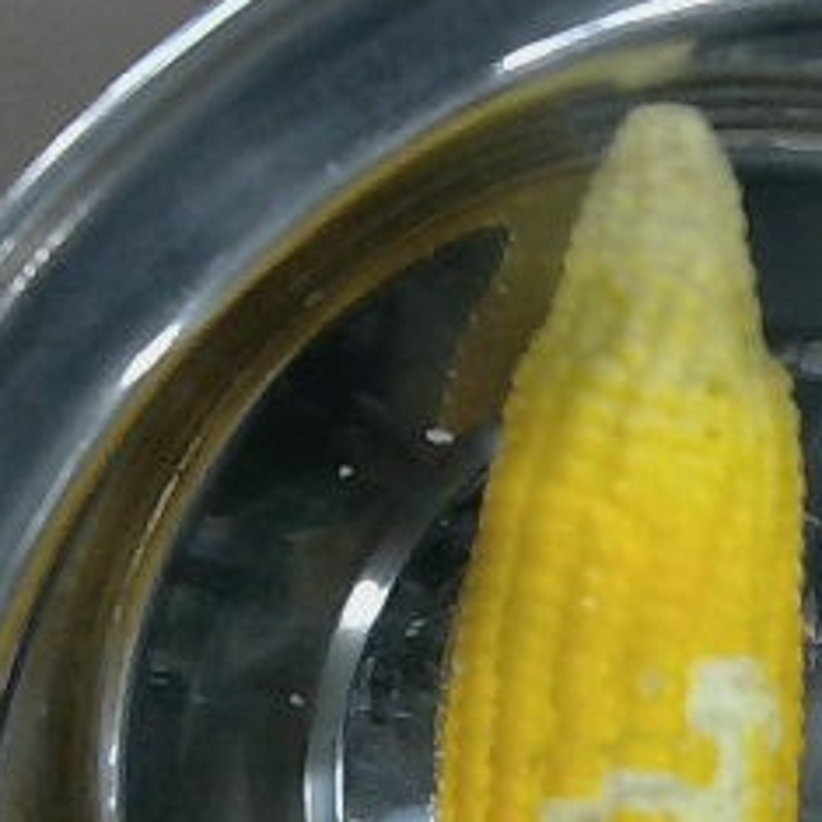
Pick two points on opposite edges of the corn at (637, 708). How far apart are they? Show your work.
Actual size ≈ 4.4 cm
Opposite edges: (445, 699), (797, 717)
Apparent size = √((797 − 445)² + (717 − 699)²) = 352 px
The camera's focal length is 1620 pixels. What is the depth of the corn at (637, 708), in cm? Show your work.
Distance from the camera = focal length × actual size / apparent size = 1620 × 4.4 / 352 = 20.3 cm
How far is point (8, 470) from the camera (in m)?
0.149
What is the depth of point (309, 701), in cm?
23.7
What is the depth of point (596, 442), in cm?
19.5
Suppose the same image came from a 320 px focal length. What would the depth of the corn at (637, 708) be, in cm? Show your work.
Distance from the camera = focal length × actual size / apparent size = 320 × 4.4 / 352 = 4.0 cm
